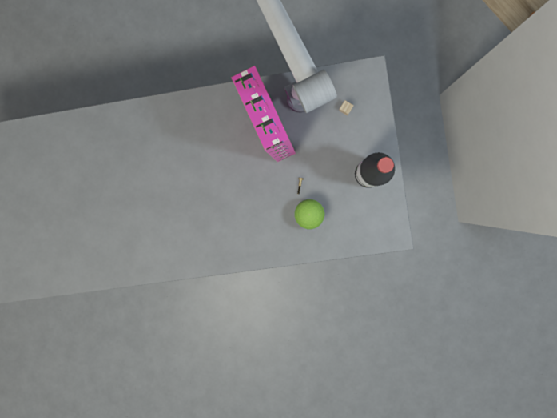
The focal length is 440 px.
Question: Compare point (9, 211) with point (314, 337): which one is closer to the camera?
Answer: Point (9, 211).

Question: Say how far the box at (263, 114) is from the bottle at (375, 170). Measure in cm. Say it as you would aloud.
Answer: Twenty-seven centimetres.

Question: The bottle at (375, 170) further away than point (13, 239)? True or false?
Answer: False.

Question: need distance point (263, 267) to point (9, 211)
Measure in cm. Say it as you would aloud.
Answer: Seventy-six centimetres.

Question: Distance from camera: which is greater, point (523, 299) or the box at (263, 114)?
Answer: Point (523, 299).

